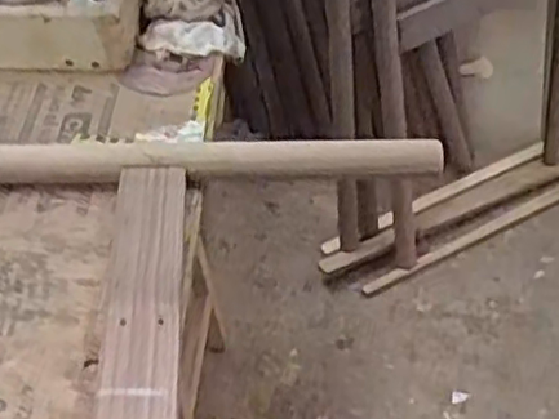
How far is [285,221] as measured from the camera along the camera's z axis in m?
1.761

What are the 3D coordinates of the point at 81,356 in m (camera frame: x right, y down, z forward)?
(-0.168, 0.125, 0.695)

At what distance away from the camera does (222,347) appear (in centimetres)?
157.4

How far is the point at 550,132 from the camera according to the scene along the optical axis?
191.0cm

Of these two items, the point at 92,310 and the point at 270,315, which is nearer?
the point at 92,310

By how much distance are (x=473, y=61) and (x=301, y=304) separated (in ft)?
2.738

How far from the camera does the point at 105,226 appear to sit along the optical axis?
2.575 feet

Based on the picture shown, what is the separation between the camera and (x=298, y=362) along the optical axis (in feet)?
5.253

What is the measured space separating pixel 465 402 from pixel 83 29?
40.66 inches

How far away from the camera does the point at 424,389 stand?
5.164ft

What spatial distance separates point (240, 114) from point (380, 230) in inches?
16.14

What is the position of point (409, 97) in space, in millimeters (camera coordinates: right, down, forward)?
(262, -228, 1665)

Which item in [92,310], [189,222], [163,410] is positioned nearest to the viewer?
[163,410]

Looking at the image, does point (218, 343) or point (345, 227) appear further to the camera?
point (345, 227)

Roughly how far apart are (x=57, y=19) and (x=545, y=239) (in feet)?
4.056

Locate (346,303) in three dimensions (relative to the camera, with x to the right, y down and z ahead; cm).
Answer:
(13.6, 19.2, 169.8)

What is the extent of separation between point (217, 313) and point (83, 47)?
79.5 centimetres

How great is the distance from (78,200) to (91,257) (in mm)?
73

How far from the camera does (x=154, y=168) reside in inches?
31.68

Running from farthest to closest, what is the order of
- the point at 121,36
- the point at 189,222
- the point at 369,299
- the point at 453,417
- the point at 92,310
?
the point at 369,299
the point at 453,417
the point at 121,36
the point at 189,222
the point at 92,310

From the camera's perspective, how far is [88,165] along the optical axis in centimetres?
81.6

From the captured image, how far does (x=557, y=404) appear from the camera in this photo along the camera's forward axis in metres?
1.562

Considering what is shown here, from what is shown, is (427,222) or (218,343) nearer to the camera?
(218,343)
